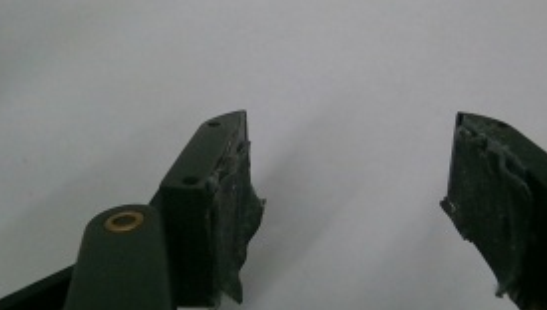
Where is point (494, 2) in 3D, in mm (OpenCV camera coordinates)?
(97, -67, 179)

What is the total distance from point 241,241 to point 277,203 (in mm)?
43

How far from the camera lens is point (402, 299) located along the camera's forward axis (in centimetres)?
12.8

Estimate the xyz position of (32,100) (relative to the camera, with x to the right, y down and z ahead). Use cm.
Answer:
(-7.3, -1.7, 13.8)

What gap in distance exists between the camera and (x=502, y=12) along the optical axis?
17.8 cm

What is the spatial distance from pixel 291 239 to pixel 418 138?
5.9 cm

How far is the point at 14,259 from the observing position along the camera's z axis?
0.120 meters

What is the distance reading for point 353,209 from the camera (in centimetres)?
13.7

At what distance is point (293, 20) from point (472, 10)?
0.079 metres

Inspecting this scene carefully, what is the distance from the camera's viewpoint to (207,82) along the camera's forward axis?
0.147 m

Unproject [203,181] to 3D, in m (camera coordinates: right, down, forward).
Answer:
(-0.011, 0.004, 0.073)

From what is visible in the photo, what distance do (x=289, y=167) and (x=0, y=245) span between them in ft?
0.269

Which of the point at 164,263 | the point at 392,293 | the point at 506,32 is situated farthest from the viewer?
the point at 506,32

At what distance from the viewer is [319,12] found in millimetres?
164

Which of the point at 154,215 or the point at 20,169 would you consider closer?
the point at 154,215

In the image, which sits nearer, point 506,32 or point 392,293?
point 392,293

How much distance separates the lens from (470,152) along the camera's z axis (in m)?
0.092

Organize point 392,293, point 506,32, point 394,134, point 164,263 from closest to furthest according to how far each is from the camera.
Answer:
point 164,263, point 392,293, point 394,134, point 506,32

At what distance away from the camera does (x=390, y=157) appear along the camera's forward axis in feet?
0.477

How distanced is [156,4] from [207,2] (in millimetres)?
18

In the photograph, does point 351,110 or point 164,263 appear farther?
point 351,110

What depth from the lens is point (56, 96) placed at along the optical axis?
139mm

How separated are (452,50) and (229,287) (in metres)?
0.133
